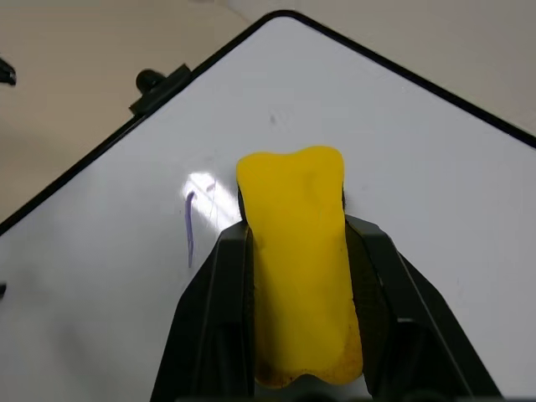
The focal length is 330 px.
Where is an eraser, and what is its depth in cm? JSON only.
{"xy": [295, 250], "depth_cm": 9.3}
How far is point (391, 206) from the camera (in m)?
0.119
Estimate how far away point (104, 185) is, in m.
0.131
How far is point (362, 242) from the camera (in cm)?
8.1
